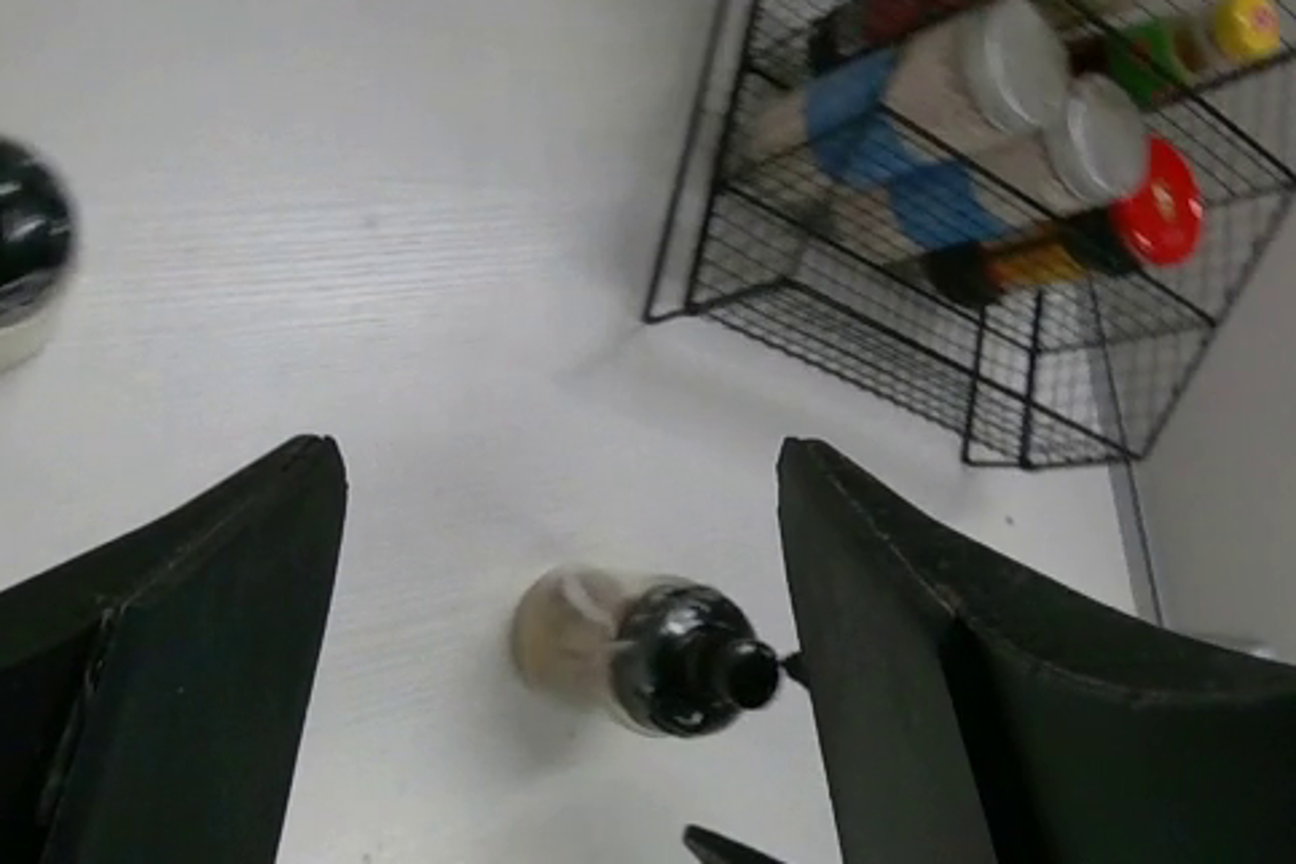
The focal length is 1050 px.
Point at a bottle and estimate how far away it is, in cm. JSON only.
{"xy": [642, 648], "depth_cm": 39.7}
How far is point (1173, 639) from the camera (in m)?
0.077
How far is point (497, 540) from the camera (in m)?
0.485
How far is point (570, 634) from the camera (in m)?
0.440
